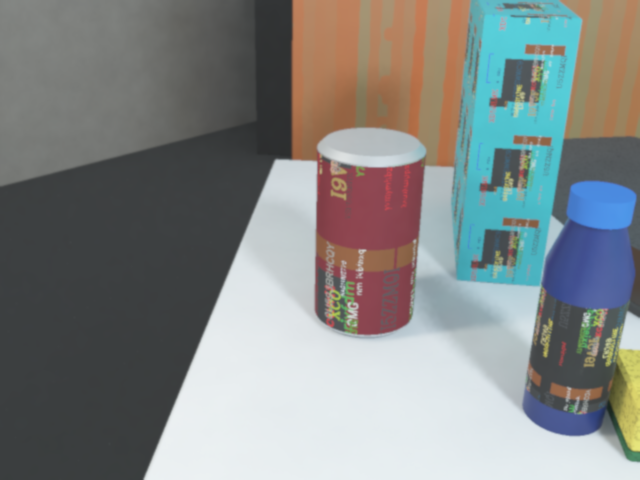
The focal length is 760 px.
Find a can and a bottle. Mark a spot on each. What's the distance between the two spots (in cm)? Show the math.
Can: pixel (367, 230), depth ≈ 44.8 cm
Bottle: pixel (581, 312), depth ≈ 37.0 cm
Offset across the image ≈ 10.8 cm
Depth offset = 44.8 - 37.0 = 7.8 cm
Straight-line distance = √(offset across the image² + depth offset²) = √(10.8² + 7.8²) = 13.3 cm
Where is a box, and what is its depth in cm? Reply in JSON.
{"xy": [510, 136], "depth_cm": 50.9}
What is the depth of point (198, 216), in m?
2.516
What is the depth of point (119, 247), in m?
2.287
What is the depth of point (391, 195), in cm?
44.0
